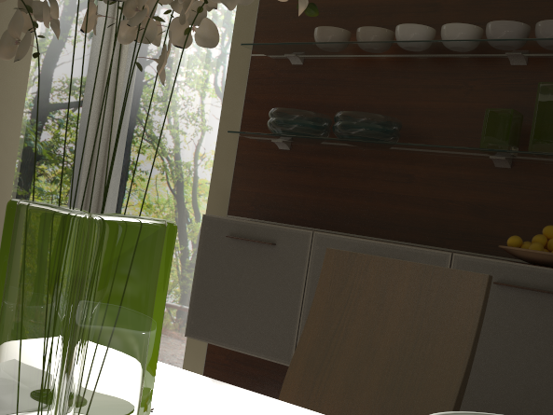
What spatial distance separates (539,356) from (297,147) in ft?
5.14

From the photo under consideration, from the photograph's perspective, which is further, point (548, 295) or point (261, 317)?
point (261, 317)

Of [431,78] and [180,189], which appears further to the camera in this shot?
[180,189]

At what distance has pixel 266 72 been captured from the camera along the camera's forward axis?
13.3 feet

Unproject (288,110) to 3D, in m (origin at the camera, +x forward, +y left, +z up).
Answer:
(3.59, -0.05, 0.42)

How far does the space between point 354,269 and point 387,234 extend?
1941mm

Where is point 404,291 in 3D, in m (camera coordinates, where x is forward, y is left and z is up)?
(1.59, -0.24, -0.16)

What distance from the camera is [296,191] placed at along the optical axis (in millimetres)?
3889

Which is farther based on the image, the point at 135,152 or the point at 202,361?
the point at 135,152

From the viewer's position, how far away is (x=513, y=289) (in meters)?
2.88

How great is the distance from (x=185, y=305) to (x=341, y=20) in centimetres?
171

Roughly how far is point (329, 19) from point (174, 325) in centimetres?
182

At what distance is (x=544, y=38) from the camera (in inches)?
118

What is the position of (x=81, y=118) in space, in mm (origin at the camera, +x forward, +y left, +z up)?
(4831, 1145, 520)

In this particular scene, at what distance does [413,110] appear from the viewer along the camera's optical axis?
140 inches

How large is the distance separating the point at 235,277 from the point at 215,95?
1.25m

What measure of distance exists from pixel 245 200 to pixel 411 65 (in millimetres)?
1043

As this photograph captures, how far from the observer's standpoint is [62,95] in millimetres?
4708

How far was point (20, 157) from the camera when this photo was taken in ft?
14.8

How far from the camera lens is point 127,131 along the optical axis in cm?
485

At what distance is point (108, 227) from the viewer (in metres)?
0.67

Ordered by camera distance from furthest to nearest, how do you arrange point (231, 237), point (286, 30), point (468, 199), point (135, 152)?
point (135, 152)
point (286, 30)
point (231, 237)
point (468, 199)

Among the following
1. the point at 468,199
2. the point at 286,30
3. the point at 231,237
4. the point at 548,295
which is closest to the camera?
the point at 548,295
